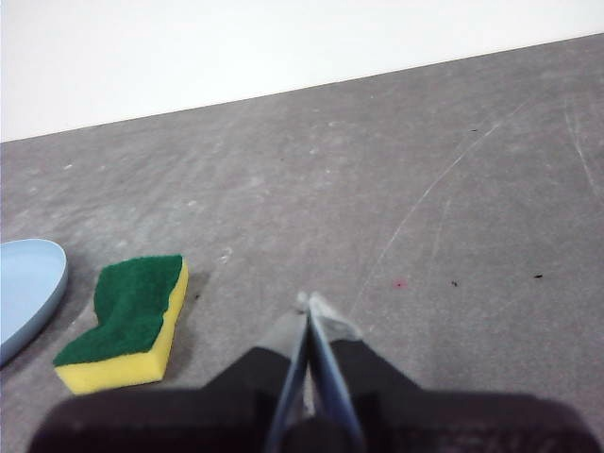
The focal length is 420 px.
the spot at pixel (434, 169) range from camera: 0.425 m
farther object (the spot at pixel (392, 127) | the spot at pixel (199, 292)): the spot at pixel (392, 127)
nearer to lens (the spot at pixel (325, 171) / the spot at pixel (327, 368)): the spot at pixel (327, 368)
depth at the spot at pixel (368, 62): 0.731 m
the spot at pixel (120, 282) depth (from camera): 0.318 m
